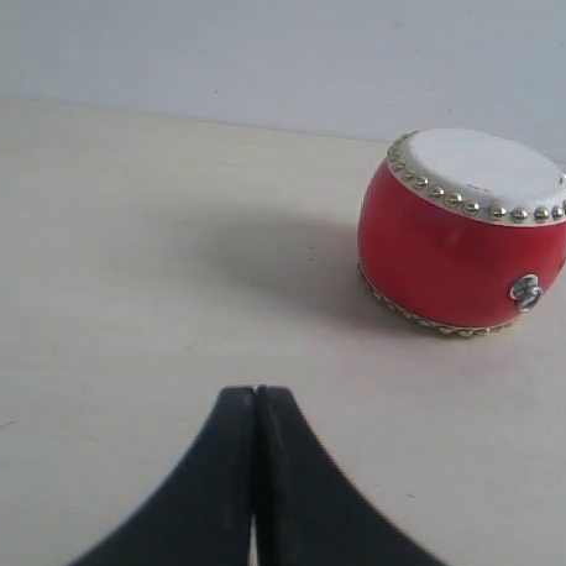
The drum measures 13.0 cm across.
